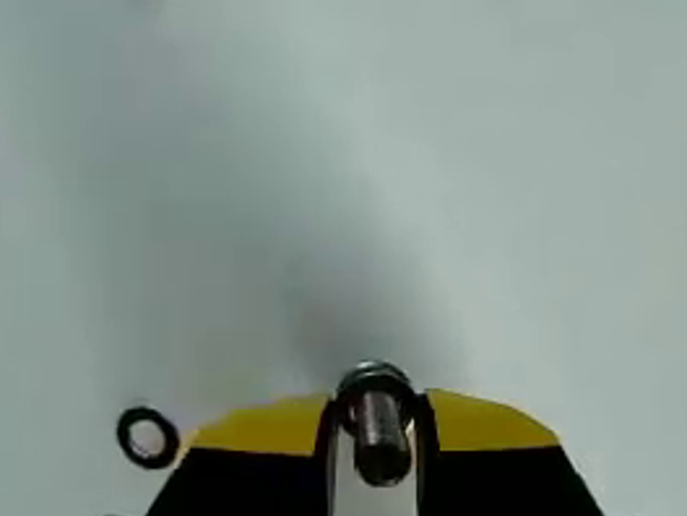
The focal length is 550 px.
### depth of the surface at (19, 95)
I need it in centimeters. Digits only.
15.5

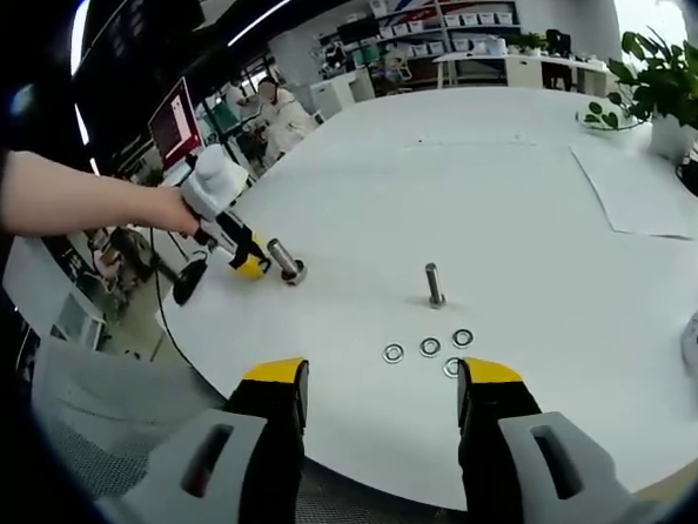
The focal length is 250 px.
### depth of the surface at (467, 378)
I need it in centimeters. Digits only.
8.3

